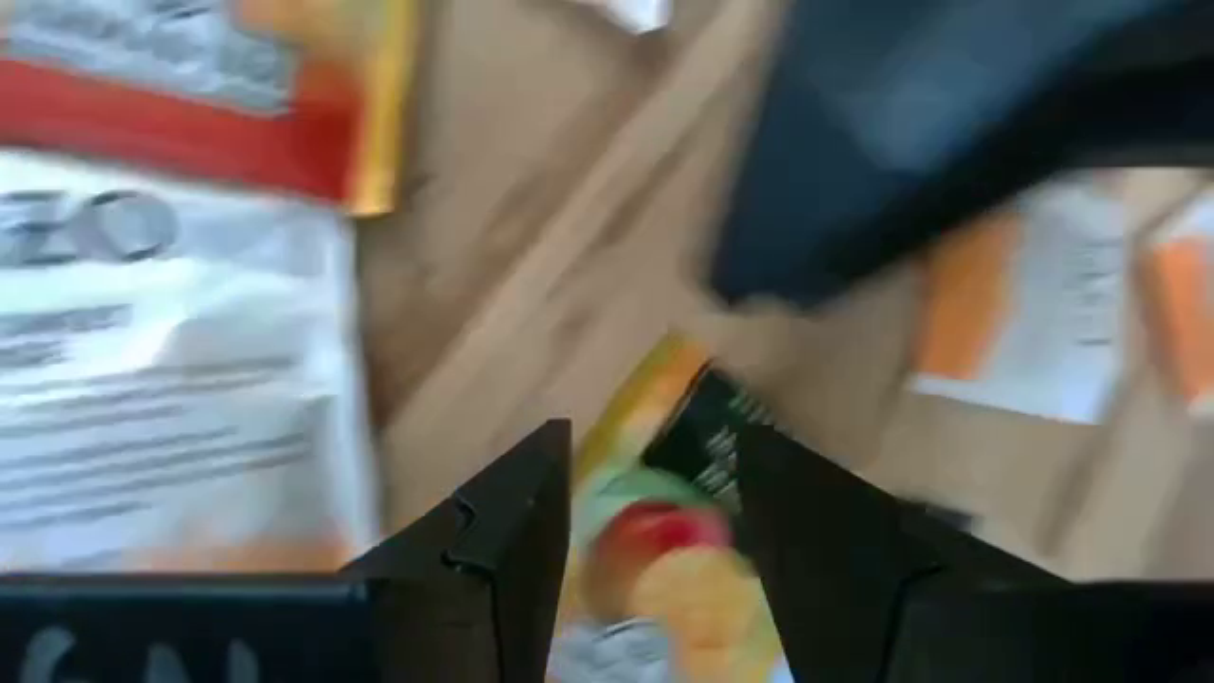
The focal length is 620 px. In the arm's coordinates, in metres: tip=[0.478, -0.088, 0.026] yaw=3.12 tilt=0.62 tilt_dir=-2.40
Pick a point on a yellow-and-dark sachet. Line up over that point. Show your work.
Yellow-and-dark sachet: pixel (668, 522)
Spot straight below the gripper: (636, 447)
Error right in the image ≈ 0.006 m
Error up in the image ≈ -0.015 m
Image right, in the arm's axes = (cos(yaw), sin(yaw)) = (cos(3.12), sin(3.12)) = (-1.000, 0.022)
Image up, in the arm's axes = (-sin(yaw), cos(yaw)) = (-0.022, -1.000)
Move = error right × image right + error up × image up = 0.006 × (-1.000, 0.022) + (-0.015) × (-0.022, -1.000) = (-0.006, 0.015) m
Target = tip + move = (0.478, -0.088) + (-0.006, 0.015) = (0.472, -0.073) m
Length of the move = √((-0.006)² + 0.015²) = 0.016 m
Lined up before moving (within 0.02 m)? 0.016 < 0.02, so yes
